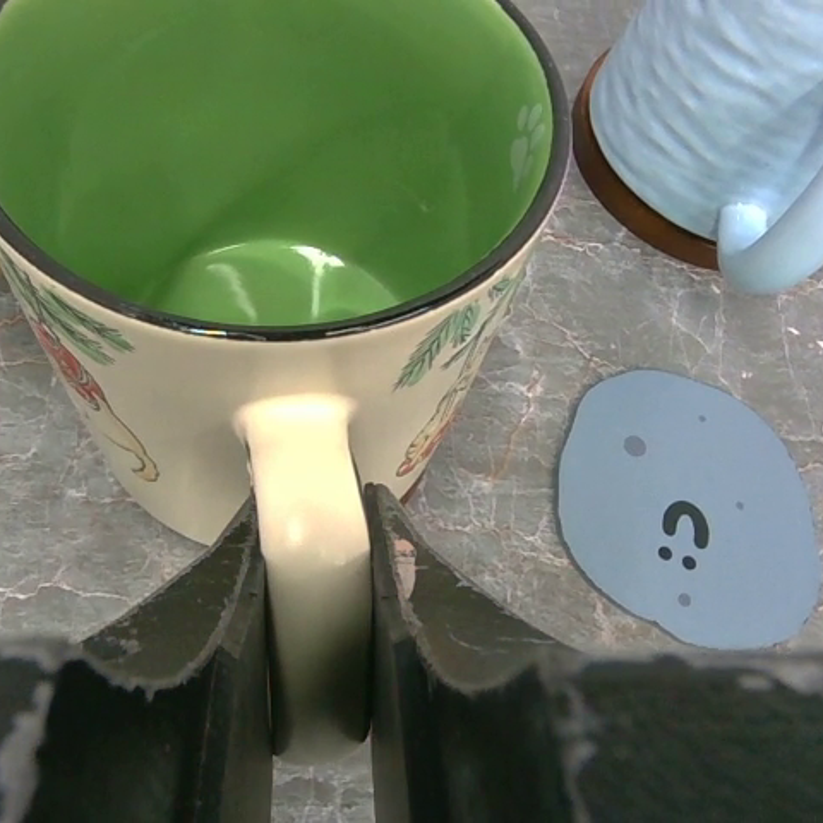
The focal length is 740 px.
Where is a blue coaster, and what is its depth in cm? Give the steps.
Location: (681, 489)
Opposite edges: (567, 440), (820, 582)
Size in the image = √((820 - 567)² + (582 - 440)²) = 290 px
Physical size ≈ 8.5 cm
Depth = focal length · physical size / size in the image = 740 · 8.5 / 290 = 21.7 cm
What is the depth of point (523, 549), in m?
0.215
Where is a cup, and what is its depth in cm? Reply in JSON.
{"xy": [263, 170], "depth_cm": 19.7}
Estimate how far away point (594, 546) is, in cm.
21.6
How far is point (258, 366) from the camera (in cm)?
10.5
